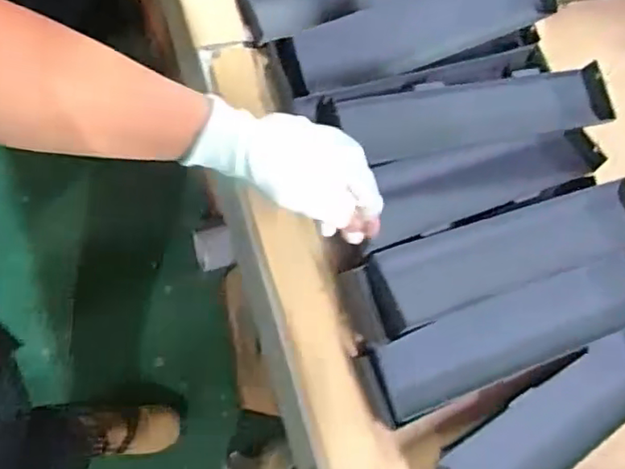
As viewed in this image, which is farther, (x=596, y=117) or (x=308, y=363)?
(x=596, y=117)

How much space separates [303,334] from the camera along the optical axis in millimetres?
597

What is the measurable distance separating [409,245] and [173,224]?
0.804 metres

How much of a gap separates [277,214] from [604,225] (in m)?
0.358

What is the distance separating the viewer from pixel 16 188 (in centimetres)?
120.9

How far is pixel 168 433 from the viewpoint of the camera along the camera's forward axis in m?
1.163

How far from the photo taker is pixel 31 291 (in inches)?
47.86

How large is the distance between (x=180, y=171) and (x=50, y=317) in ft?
1.327

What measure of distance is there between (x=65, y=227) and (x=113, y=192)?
0.125m

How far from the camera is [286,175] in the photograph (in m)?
0.416

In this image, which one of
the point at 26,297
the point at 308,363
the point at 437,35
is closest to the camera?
the point at 308,363

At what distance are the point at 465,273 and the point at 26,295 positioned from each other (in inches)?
37.89

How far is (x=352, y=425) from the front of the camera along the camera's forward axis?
579 millimetres

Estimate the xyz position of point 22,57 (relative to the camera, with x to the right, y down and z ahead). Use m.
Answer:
(-0.163, -0.100, 0.332)

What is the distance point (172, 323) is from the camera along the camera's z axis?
1.260 meters

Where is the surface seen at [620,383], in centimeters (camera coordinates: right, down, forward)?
(32.9, 15.9, 65.3)

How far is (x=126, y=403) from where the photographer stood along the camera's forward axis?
3.947 feet

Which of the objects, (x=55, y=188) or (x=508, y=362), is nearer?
(x=508, y=362)

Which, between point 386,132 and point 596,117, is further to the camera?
point 596,117

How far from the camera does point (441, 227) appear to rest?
602 millimetres

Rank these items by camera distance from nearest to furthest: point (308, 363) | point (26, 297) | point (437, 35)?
point (308, 363)
point (437, 35)
point (26, 297)

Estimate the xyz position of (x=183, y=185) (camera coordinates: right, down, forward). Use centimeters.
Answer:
(-27.5, -10.4, 126.4)

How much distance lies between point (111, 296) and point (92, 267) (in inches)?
2.91
